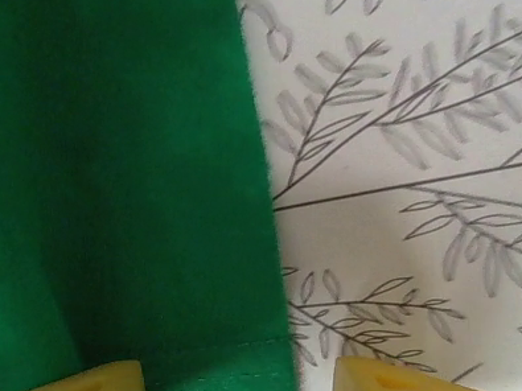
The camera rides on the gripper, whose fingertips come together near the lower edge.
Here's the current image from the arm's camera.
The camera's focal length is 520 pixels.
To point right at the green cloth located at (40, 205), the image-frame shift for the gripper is up.
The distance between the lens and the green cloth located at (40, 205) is 0.09 meters.
